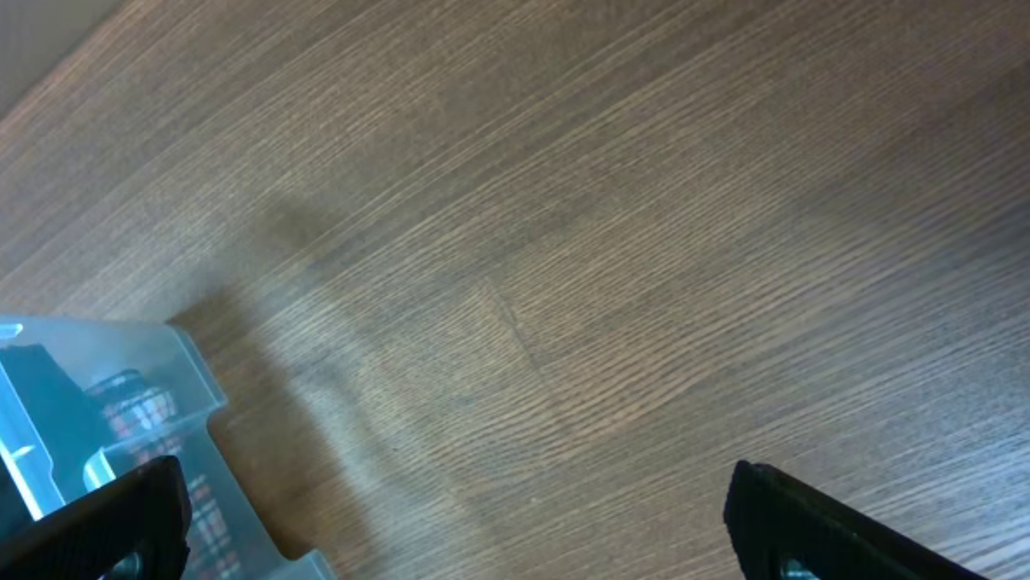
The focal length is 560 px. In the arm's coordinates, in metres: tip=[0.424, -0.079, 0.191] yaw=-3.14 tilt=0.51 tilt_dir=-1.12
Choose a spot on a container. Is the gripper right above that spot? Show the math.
Container: pixel (97, 397)
Spot straight below the gripper: (564, 357)
Offset right in the picture ≈ -0.237 m
Offset up in the picture ≈ -0.024 m
Picture right, in the arm's axes = (cos(yaw), sin(yaw)) = (cos(-3.14), sin(-3.14)) = (-1.000, -0.002)
Picture up, in the arm's axes = (-sin(yaw), cos(yaw)) = (0.002, -1.000)
Move = offset right × picture right + offset up × picture up = -0.237 × (-1.000, -0.002) + (-0.024) × (0.002, -1.000) = (0.237, 0.024) m
Target = tip + move = (0.424, -0.079) + (0.237, 0.024) = (0.661, -0.055) m
Length of the move = √(0.237² + 0.024²) = 0.238 m
Lined up (within 0.02 m)? 0.238 ≥ 0.02, so no
